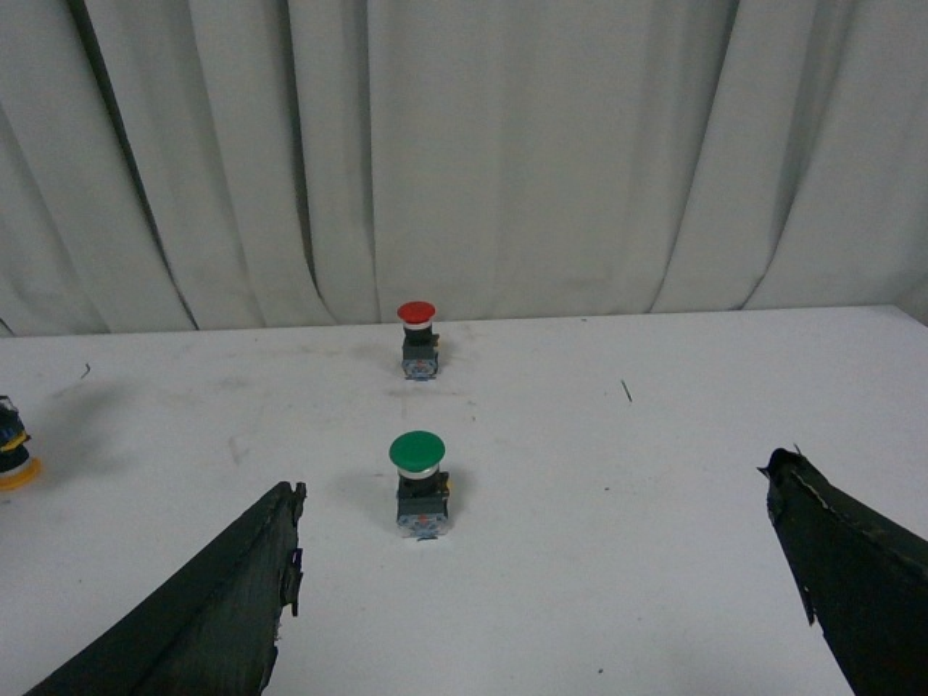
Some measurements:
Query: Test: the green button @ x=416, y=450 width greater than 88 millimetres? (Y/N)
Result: N
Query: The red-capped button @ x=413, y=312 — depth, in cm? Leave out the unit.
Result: 58.1
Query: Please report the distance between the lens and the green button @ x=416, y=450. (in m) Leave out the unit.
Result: 0.398
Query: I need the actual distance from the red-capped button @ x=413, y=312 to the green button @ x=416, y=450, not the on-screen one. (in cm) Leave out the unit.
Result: 21.3
